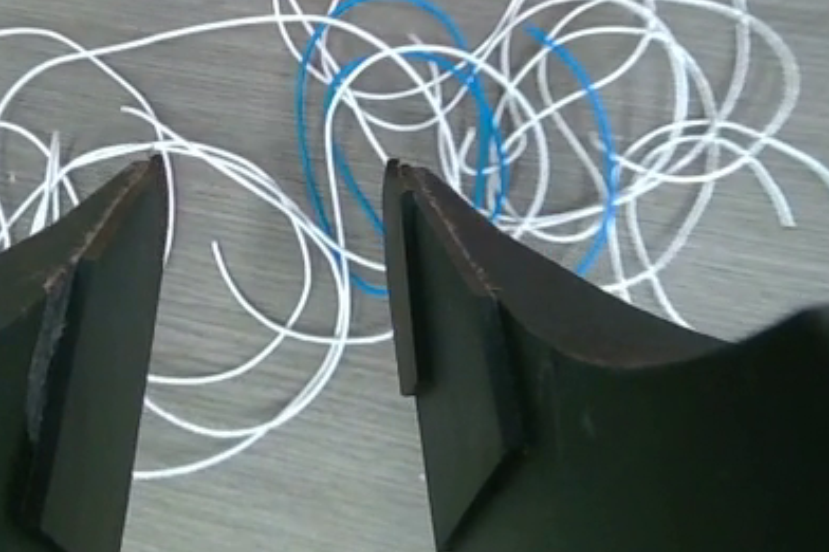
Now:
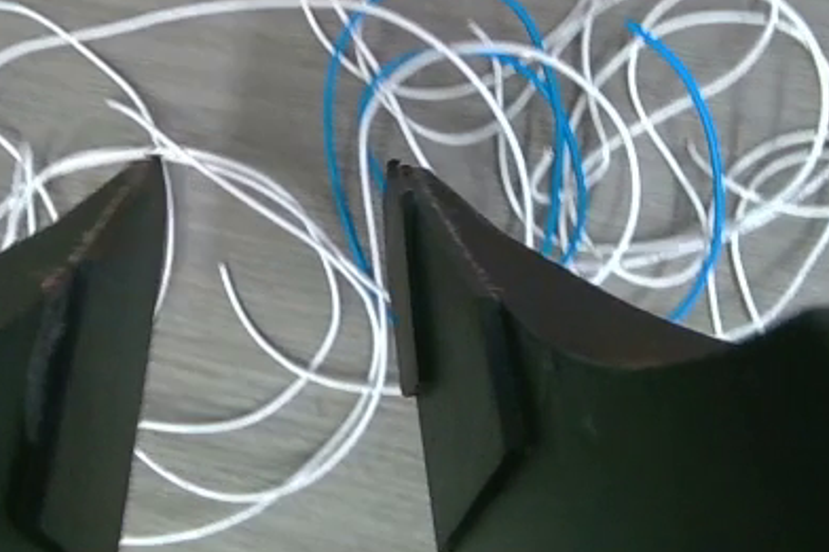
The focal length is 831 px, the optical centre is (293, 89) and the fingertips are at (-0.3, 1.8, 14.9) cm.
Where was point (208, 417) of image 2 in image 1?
[200, 372]
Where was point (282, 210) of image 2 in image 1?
[264, 190]
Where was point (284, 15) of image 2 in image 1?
[264, 34]
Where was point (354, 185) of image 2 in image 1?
[322, 171]
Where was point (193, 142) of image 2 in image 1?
[191, 138]
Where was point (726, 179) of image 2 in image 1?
[620, 157]
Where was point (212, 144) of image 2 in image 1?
[206, 139]
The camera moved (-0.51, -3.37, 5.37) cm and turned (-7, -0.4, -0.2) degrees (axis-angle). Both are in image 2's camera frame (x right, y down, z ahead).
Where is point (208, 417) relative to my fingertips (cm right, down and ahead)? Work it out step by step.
Same point in image 1: (200, 372)
Lens distortion: small
With the camera's turn undone = (200, 372) rotated by (7, 0.4, 0.2) degrees = (208, 262)
Parallax in y = 262 − 417 = -155 px
Pixels from centre = 262 − 89 = 173 px
Depth = (focal length × move down − pixels from centre × move ahead) / parallax = (831 × (-3.37) − 173 × 5.37) / (-155) = (-2800.47 − 929.01) / (-155) = -3729.48 / (-155) = 24.1 cm
Right of the camera = (x − centre x) × depth / focal length = (208 − 293) × 24.1 / 831 = -2.5 cm
Down from the camera = (y − centre y) × depth / focal length = (417 − 89) × 24.1 / 831 = 9.5 cm
Offset = (right, down, depth) − fingertips = (-2.5, 9.5, 24.1) − (-0.3, 1.8, 14.9) = (-2.2, 7.7, 9.2) cm
Is that point where the fingertips would close? no
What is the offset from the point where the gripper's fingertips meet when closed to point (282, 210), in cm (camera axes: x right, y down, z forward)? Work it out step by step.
Same point in image 1: (264, 190)
Lens distortion: small
With the camera's turn undone = (264, 190) rotated by (7, 0.4, 0.2) degrees = (270, 88)
Parallax in y = 88 − 210 = -122 px
Pixels from centre = 88 − 89 = -1 px
Depth = (focal length × move down − pixels from centre × move ahead) / parallax = (831 × (-3.37) − (-1) × 5.37) / (-122) = (-2800.47 − (-5.37)) / (-122) = -2795.1 / (-122) = 22.9 cm
Right of the camera = (x − centre x) × depth / focal length = (282 − 293) × 22.9 / 831 = -0.3 cm
Down from the camera = (y − centre y) × depth / focal length = (210 − 89) × 22.9 / 831 = 3.3 cm
Offset = (right, down, depth) − fingertips = (-0.3, 3.3, 22.9) − (-0.3, 1.8, 14.9) = (0.0, 1.5, 8.0) cm
Is that point where the fingertips would close? no
